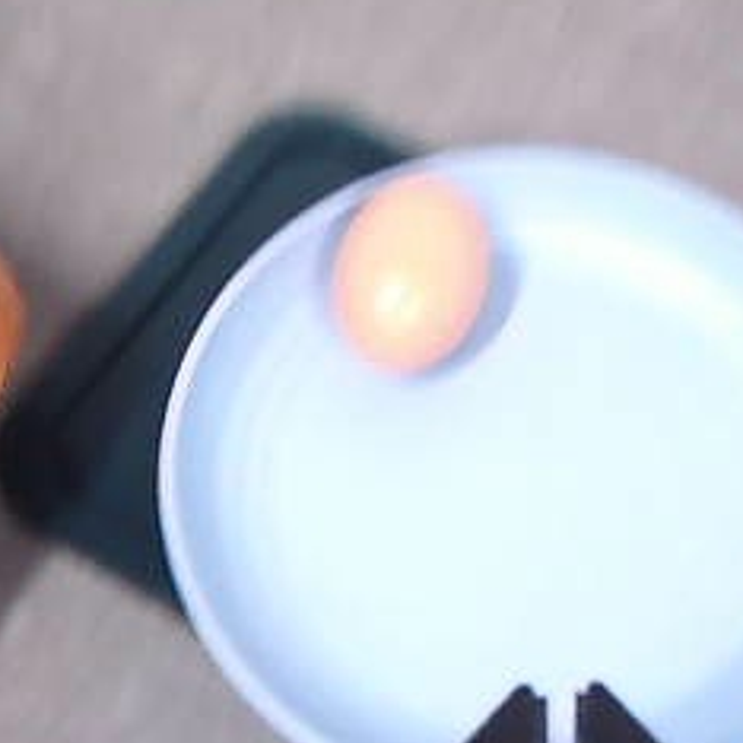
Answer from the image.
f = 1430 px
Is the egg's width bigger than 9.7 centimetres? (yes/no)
No

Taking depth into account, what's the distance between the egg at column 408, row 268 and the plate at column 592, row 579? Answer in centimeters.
10.0 centimetres

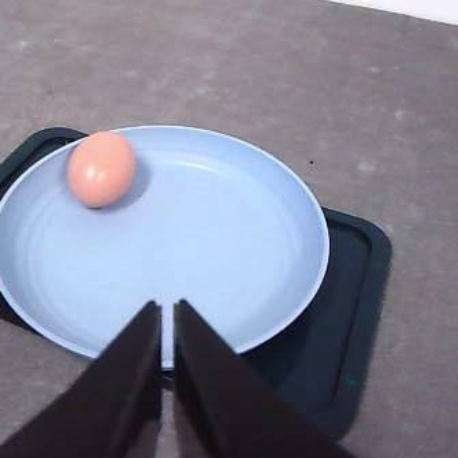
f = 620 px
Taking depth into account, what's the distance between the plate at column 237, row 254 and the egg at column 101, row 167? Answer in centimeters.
10.1 centimetres

